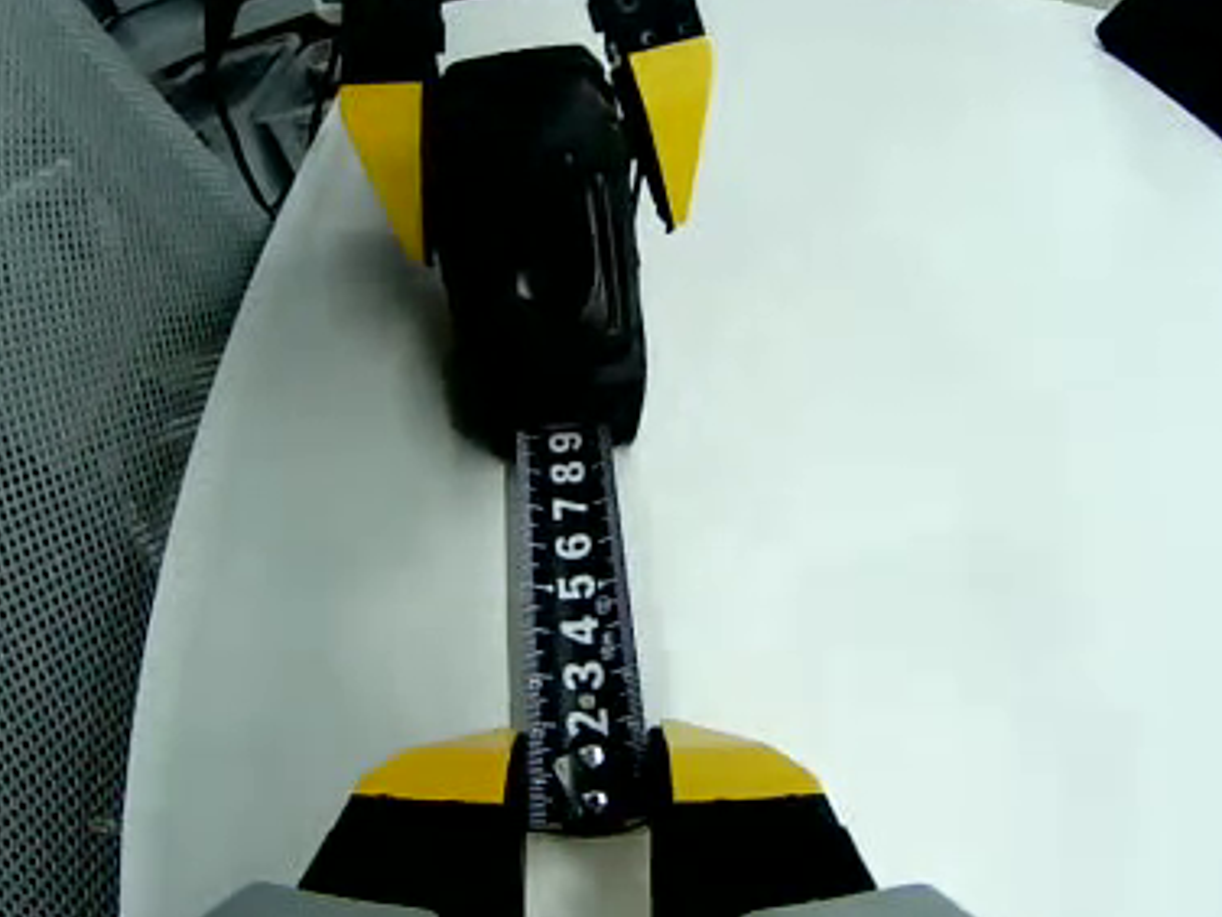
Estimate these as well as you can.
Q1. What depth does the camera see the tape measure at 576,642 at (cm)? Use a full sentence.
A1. The distance from the camera to the tape measure at 576,642 is 13.5 centimetres.

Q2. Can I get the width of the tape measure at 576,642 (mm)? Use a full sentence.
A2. The real width of the tape measure at 576,642 is roughly 24 millimetres.

